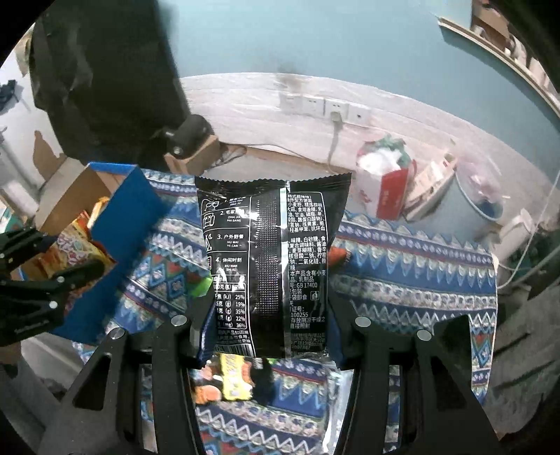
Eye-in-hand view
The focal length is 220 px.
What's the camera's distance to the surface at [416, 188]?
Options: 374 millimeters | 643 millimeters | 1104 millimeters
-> 643 millimeters
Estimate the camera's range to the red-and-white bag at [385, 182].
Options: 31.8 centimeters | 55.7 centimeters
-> 55.7 centimeters
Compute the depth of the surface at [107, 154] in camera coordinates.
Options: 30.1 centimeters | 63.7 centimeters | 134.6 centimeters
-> 63.7 centimeters
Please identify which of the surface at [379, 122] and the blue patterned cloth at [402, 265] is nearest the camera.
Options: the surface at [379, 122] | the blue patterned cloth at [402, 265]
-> the blue patterned cloth at [402, 265]
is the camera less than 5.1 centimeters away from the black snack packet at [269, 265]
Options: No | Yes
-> No
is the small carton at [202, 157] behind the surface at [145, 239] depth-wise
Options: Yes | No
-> Yes
